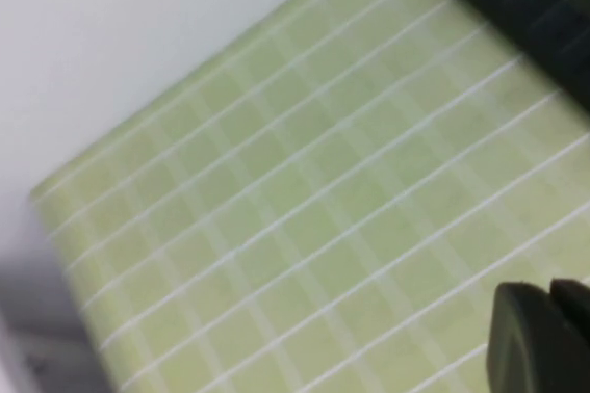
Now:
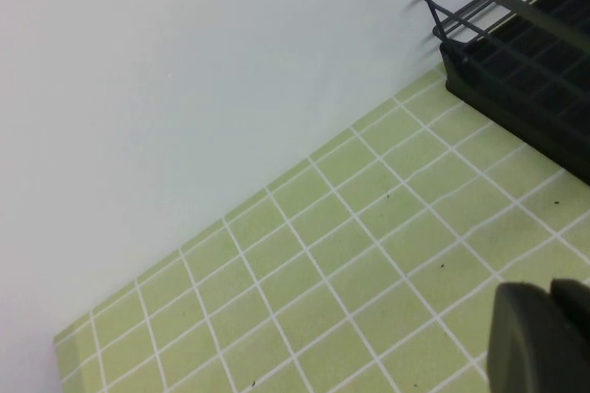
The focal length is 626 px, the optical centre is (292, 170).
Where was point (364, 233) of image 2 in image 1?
[327, 112]
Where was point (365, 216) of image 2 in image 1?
[330, 93]
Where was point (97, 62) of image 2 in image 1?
out of view
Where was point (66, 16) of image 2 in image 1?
out of view
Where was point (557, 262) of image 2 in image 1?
[504, 153]
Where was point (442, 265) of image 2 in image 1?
[403, 149]
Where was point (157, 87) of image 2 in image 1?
out of view
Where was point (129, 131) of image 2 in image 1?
[88, 13]
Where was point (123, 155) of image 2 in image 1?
[83, 36]
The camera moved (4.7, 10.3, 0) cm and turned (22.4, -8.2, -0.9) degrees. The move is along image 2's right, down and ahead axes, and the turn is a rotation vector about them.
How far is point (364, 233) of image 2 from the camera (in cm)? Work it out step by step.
Match in image 1: (327, 112)
Lens distortion: small
With the camera's turn undone = (327, 112) rotated by (-22.4, 8.2, 0.9) degrees = (422, 366)
Disparity in y = 366 − 233 = 133 px
Pixels from centre = 366 − 170 = 196 px
Depth = (focal length × move down − pixels from centre × move ahead) ÷ disparity = (626 × 10.3 − 196 × 0) ÷ 133 = (6447.8 − 0) ÷ 133 = 6447.8 ÷ 133 = 48.5 cm
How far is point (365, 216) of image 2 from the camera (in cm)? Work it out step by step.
Match in image 1: (330, 93)
Lens distortion: small
With the camera's turn undone = (330, 93) rotated by (-22.4, 8.2, 0.9) degrees = (424, 345)
Disparity in y = 345 − 216 = 129 px
Pixels from centre = 345 − 170 = 175 px
Depth = (focal length × move down − pixels from centre × move ahead) ÷ disparity = (626 × 10.3 − 175 × 0) ÷ 129 = (6447.8 − 0) ÷ 129 = 6447.8 ÷ 129 = 50.0 cm
